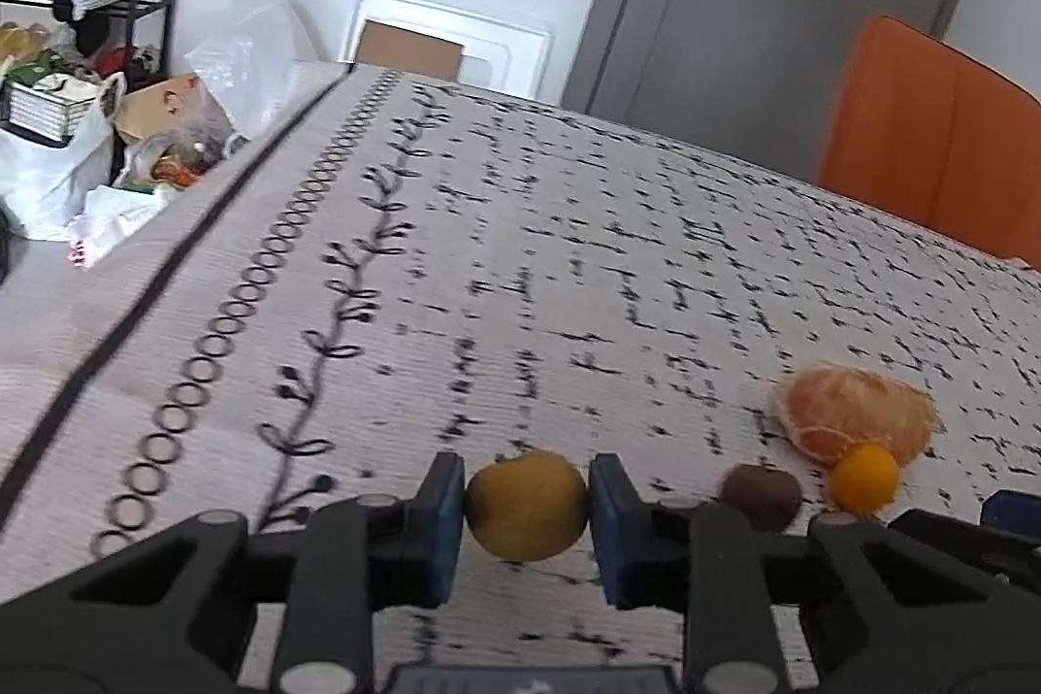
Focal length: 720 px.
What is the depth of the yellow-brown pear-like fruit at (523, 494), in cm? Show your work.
Physical size ~ 2.1 cm
Endpoints: (511, 459), (546, 559)
Size in the image = sqrt((546 - 511)**2 + (559 - 459)**2) = 106 px
Distance from the camera = focal length * physical size / size in the image = 720 * 2.1 / 106 = 14.3 cm
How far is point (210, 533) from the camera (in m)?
0.088
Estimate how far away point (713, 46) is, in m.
1.613
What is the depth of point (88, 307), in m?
0.202
